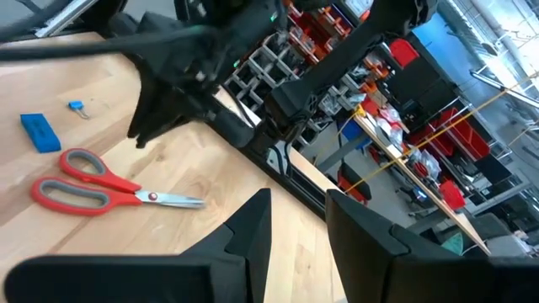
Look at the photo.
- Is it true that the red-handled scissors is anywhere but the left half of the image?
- No
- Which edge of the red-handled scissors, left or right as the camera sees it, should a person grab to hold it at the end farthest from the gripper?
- Left
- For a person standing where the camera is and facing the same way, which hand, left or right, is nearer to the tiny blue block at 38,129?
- Left
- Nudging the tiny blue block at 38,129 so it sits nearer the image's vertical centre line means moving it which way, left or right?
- Right
